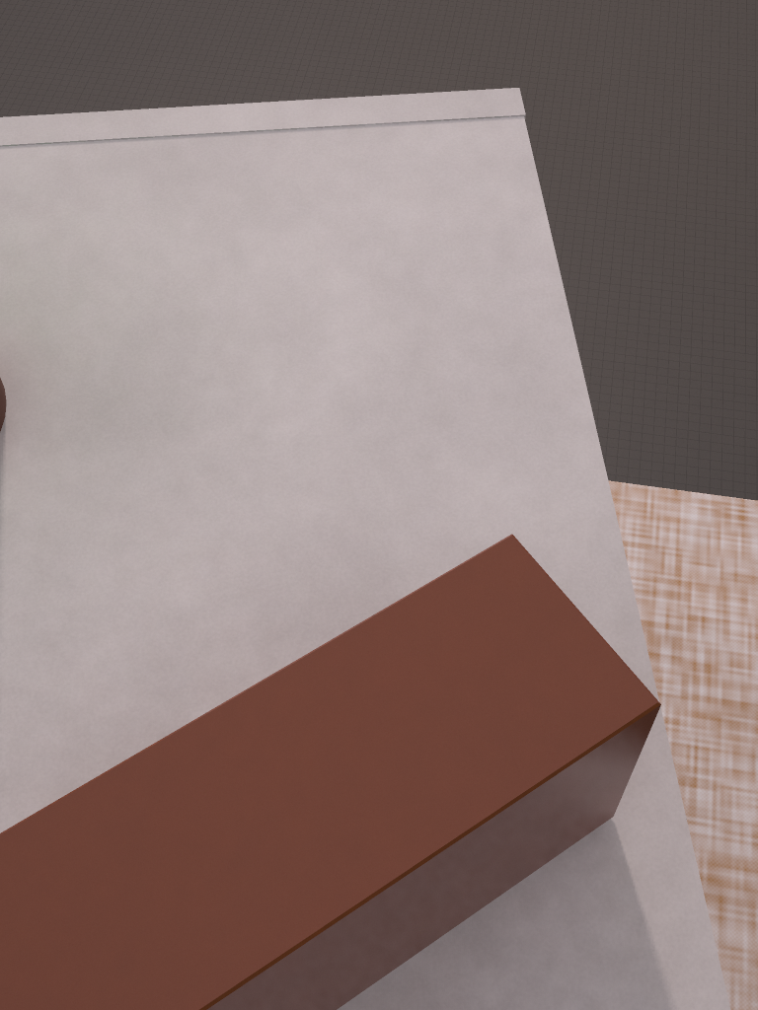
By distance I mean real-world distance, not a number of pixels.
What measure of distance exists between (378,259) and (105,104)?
5.747 feet

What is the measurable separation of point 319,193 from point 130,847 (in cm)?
22.1

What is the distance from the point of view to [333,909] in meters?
0.184

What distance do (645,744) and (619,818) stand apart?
0.018m

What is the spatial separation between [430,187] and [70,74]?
1811mm

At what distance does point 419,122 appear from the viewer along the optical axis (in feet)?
1.223

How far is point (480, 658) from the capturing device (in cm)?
20.8

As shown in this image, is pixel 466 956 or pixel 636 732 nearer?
pixel 636 732

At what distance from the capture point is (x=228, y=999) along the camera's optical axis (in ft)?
0.587

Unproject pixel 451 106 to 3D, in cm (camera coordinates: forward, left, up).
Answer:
(37.7, -2.3, 12.4)

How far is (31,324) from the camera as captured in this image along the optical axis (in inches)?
12.85

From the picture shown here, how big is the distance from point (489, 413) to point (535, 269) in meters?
0.054

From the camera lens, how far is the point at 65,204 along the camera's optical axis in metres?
0.353

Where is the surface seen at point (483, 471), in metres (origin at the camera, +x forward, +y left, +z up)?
(0.297, -0.026, 0.008)

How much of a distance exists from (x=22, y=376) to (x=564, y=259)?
1.491 m

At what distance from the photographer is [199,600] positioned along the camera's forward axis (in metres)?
0.277

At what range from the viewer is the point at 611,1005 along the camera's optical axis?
22.7cm

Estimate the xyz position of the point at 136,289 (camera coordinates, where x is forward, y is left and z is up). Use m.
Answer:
(0.333, 0.067, 0.059)

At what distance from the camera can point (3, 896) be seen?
0.185m

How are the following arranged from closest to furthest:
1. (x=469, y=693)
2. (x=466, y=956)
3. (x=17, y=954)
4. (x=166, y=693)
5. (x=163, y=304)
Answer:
(x=17, y=954)
(x=469, y=693)
(x=466, y=956)
(x=166, y=693)
(x=163, y=304)

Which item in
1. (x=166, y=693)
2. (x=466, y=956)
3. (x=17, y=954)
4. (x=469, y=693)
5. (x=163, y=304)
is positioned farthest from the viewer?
(x=163, y=304)

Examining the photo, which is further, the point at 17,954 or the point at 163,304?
the point at 163,304
